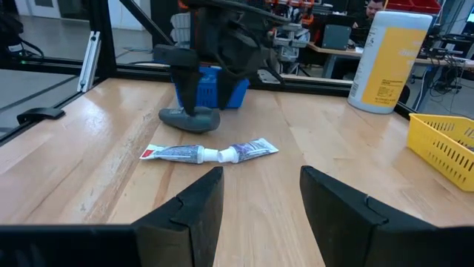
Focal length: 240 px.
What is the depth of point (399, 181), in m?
0.34
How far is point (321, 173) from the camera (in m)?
0.10
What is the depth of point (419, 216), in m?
0.29
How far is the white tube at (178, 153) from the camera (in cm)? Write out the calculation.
True size ~ 10.2 cm
Edge pixels: (142, 153), (217, 154)
Size in the image = sqrt((217 - 142)**2 + (154 - 153)**2) = 75 px
Depth = focal length * true size / size in the image = 240 * 10.2 / 75 = 32.6 cm
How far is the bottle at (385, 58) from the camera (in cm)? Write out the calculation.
True size ~ 10.7 cm
Edge pixels: (363, 50), (411, 68)
Size in the image = sqrt((411 - 363)**2 + (68 - 50)**2) = 51 px
Depth = focal length * true size / size in the image = 240 * 10.7 / 51 = 50.4 cm
